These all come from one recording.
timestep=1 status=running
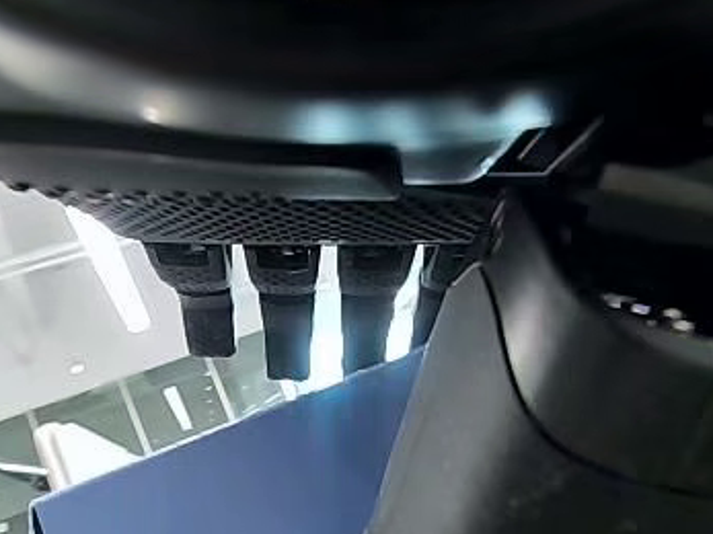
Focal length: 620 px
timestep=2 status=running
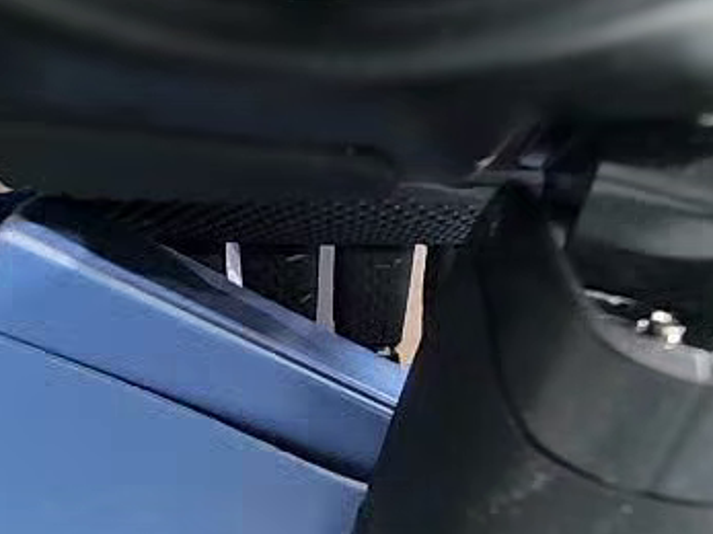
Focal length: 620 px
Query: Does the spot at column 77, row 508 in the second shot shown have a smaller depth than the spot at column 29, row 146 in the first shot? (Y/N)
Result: N
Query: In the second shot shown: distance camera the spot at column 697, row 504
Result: 6.1 centimetres
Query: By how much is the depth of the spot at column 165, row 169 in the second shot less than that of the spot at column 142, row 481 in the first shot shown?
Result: 7.8 centimetres
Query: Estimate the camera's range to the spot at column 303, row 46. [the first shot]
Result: 5.2 centimetres
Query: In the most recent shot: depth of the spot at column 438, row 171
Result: 6.8 centimetres
